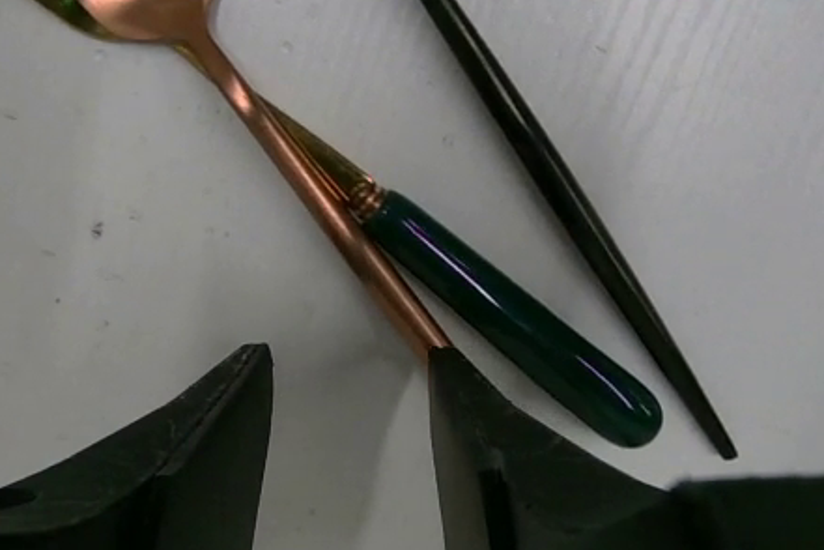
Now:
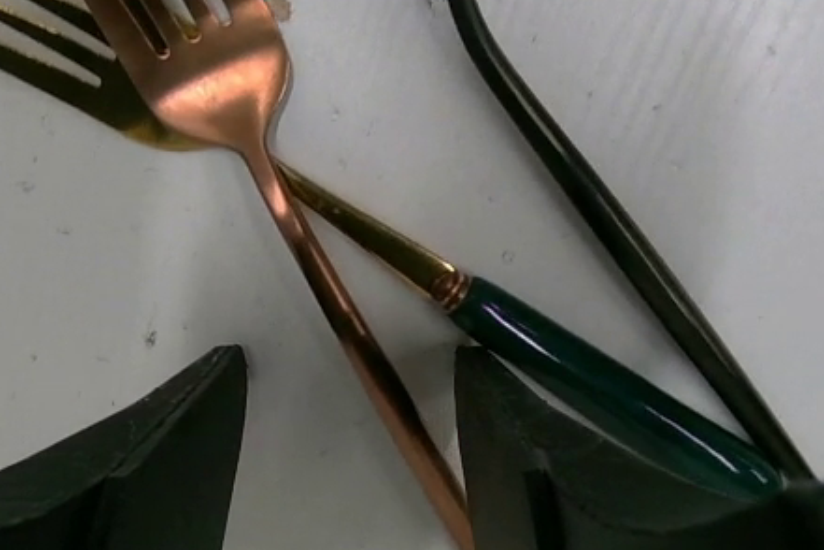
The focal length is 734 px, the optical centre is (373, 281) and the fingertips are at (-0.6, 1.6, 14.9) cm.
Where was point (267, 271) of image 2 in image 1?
[214, 159]
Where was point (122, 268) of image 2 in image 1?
[68, 155]
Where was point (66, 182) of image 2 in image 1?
[10, 66]
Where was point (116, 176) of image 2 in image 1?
[61, 63]
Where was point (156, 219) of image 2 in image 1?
[102, 107]
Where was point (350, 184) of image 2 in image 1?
[293, 70]
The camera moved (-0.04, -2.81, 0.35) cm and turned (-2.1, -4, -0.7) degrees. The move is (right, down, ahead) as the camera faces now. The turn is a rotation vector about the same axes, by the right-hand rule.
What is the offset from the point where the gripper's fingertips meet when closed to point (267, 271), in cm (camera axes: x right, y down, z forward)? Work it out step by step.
Match in image 1: (214, 159)
Lens distortion: small
Without the rotation = (214, 159) rotated by (2.1, 4, 0.7) degrees = (268, 131)
Shift in y = 131 - 271 = -140 px
Pixels from centre = 131 - 281 = -150 px
Depth = (focal length · move down - pixels from centre · move ahead) / shift = (734 · (-2.81) - (-150) · 0.35) / (-140) = (-2062.54 - (-52.5)) / (-140) = -2010.04 / (-140) = 14.4 cm
Right of the camera = (x - centre x) · depth / focal length = (267 - 373) · 14.4 / 734 = -2.1 cm
Down from the camera = (y - centre y) · depth / focal length = (271 - 281) · 14.4 / 734 = -0.2 cm
From the fingertips = (right, down, depth) - fingertips = (-2.1, -0.2, 14.4) - (-0.6, 1.6, 14.9) = (-1.5, -1.8, -0.5) cm
Would the fingertips close on that exact spot? maybe
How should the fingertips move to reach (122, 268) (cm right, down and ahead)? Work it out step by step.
Match in image 1: (68, 155)
Lens distortion: small
Without the rotation = (68, 155) rotated by (2.1, 4, 0.7) degrees = (126, 127)
Shift in y = 127 - 268 = -141 px
Pixels from centre = 127 - 281 = -154 px
Depth = (focal length · move down - pixels from centre · move ahead) / shift = (734 · (-2.81) - (-154) · 0.35) / (-141) = (-2062.54 - (-53.9)) / (-141) = -2008.64 / (-141) = 14.2 cm
Right of the camera = (x - centre x) · depth / focal length = (122 - 373) · 14.2 / 734 = -4.9 cm
Down from the camera = (y - centre y) · depth / focal length = (268 - 281) · 14.2 / 734 = -0.3 cm
From the fingertips = (right, down, depth) - fingertips = (-4.9, -0.3, 14.2) - (-0.6, 1.6, 14.9) = (-4.3, -1.9, -0.7) cm
Would the fingertips close on that exact spot? maybe
